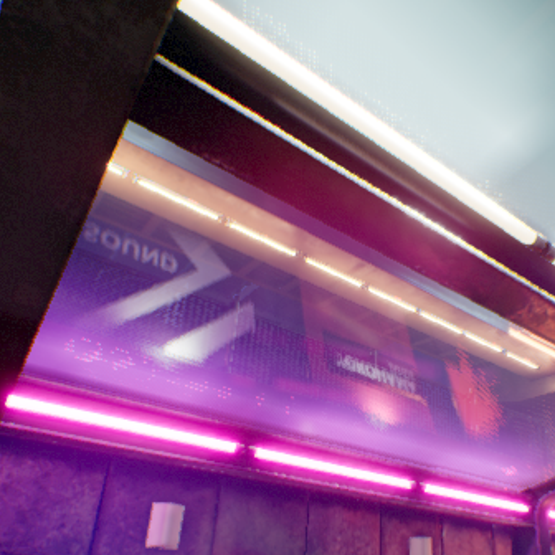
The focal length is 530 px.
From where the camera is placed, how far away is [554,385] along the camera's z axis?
20.7 m

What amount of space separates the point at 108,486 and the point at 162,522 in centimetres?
68

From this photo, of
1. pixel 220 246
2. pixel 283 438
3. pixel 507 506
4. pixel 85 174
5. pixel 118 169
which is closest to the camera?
pixel 85 174

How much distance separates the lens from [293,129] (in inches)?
100

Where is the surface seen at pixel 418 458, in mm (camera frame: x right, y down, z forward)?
(2143, 2752, 7473)

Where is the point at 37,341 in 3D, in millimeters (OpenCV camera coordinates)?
(-2324, 687, 5511)

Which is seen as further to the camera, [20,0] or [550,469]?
[550,469]

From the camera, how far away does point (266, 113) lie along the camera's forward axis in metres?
2.49

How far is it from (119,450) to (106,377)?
1372mm

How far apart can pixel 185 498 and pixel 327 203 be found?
4.13 metres

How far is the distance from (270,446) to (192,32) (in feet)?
12.6

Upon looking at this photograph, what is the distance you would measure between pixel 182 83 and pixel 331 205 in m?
0.81

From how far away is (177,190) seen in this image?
47.0 ft

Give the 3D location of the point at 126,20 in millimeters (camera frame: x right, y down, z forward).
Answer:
(-303, -517, 1287)

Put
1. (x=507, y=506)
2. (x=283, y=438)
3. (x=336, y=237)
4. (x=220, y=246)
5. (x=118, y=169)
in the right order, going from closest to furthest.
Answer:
1. (x=283, y=438)
2. (x=507, y=506)
3. (x=118, y=169)
4. (x=336, y=237)
5. (x=220, y=246)

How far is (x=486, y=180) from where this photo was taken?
41.4 ft

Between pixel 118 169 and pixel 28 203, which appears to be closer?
pixel 28 203

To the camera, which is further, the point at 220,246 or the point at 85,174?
the point at 220,246

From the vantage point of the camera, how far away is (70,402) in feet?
14.5

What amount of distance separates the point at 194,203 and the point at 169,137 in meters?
12.4

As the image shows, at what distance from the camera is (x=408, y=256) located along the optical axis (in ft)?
9.21

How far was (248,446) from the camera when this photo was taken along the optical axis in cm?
495

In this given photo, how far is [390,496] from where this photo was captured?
554cm
